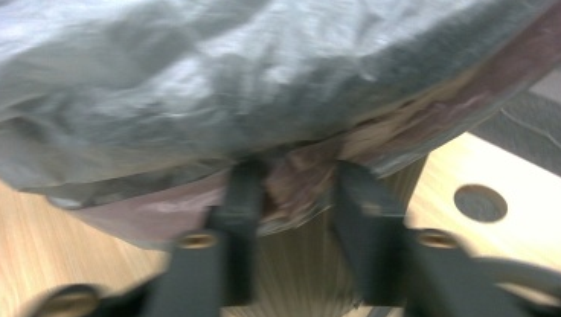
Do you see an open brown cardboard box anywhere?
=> No.
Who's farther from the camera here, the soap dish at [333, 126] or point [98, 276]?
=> No soap dish visible.
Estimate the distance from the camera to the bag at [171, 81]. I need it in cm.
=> 7.7
